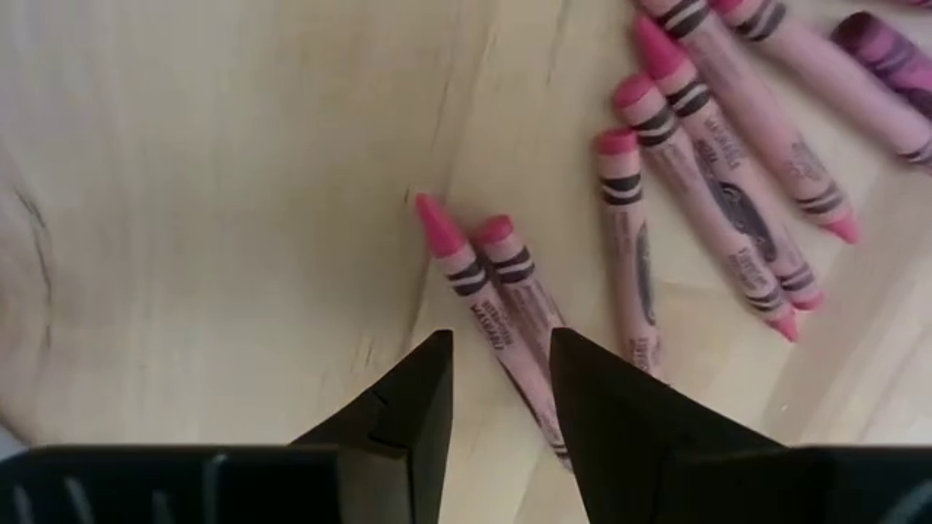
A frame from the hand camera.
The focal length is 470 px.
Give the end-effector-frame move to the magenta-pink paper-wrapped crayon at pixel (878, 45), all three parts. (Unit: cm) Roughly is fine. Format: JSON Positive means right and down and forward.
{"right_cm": 8, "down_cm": -6, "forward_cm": 2}
